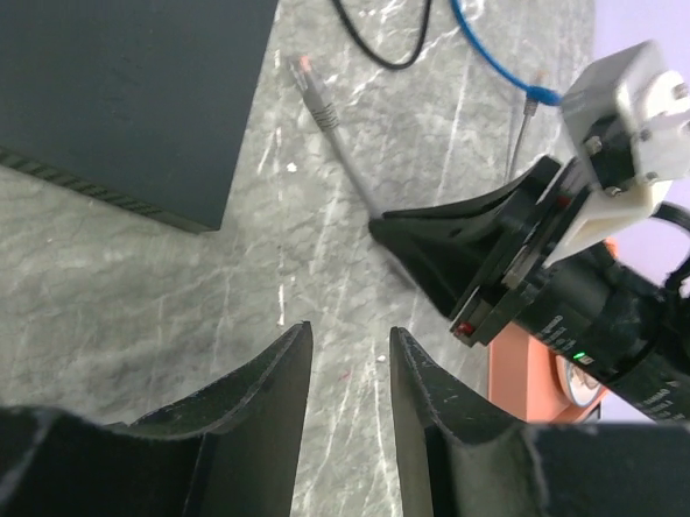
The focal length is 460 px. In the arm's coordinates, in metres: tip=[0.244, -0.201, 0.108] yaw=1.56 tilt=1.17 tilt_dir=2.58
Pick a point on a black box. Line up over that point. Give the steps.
Black box: pixel (124, 96)
Going straight down, the gripper lands at: (194, 322)
Offset right in the picture ≈ -0.045 m
Offset up in the picture ≈ 0.084 m
Picture right, in the arm's axes = (cos(yaw), sin(yaw)) = (cos(1.56), sin(1.56)) = (0.011, 1.000)
Picture up, in the arm's axes = (-sin(yaw), cos(yaw)) = (-1.000, 0.011)
Move = offset right × picture right + offset up × picture up = -0.045 × (0.011, 1.000) + 0.084 × (-1.000, 0.011) = (-0.084, -0.044) m
Goal = tip + move = (0.244, -0.201) + (-0.084, -0.044) = (0.160, -0.245) m
Length of the move = √((-0.084)² + (-0.044)²) = 0.095 m
Lined up already (within 0.02 m)? 0.095 ≥ 0.02, so no
